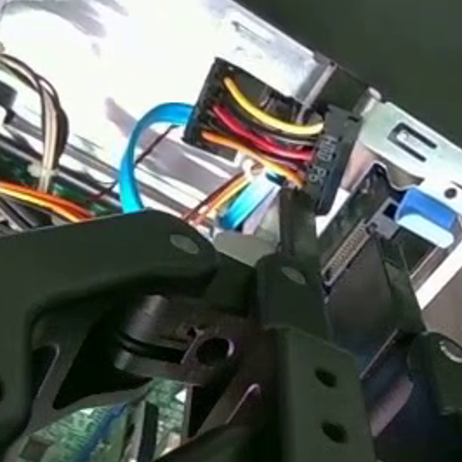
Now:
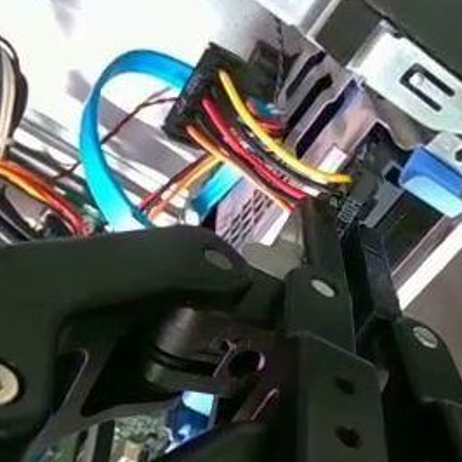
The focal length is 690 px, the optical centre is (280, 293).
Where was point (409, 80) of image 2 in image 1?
[396, 137]
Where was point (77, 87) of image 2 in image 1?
[113, 113]
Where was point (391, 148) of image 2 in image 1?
[388, 187]
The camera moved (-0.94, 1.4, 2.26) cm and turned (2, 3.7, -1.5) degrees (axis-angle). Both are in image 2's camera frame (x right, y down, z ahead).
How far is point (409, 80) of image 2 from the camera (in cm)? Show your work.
Match in image 1: (396, 137)
Lens distortion: small
Without the rotation = (396, 137) rotated by (-2, -3.7, 1.5) degrees = (354, 166)
Parallax in y = 166 - 80 = 86 px
Pixels from centre = 166 - 293 = -127 px
Depth = (focal length * move down - pixels from centre * move ahead) / parallax = (690 * 1.4 - (-127) * 2.26) / 86 = (966 - (-287.02)) / 86 = 1253.02 / 86 = 14.6 cm
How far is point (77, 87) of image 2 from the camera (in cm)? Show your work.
Match in image 1: (113, 113)
Lens distortion: small
Without the rotation = (113, 113) rotated by (-2, -3.7, 1.5) degrees = (71, 131)
Parallax in y = 131 - 87 = 44 px
Pixels from centre = 131 - 293 = -162 px
Depth = (focal length * move down - pixels from centre * move ahead) / parallax = (690 * 1.4 - (-162) * 2.26) / 44 = (966 - (-366.12)) / 44 = 1332.12 / 44 = 30.3 cm
